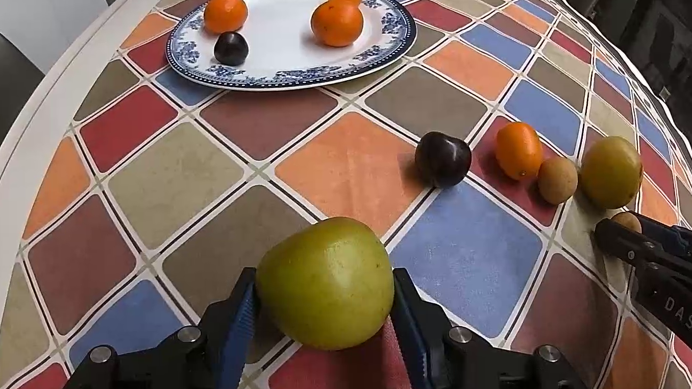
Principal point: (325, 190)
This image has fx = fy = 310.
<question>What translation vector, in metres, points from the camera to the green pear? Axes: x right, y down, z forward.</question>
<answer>(0.000, 0.025, 0.088)</answer>
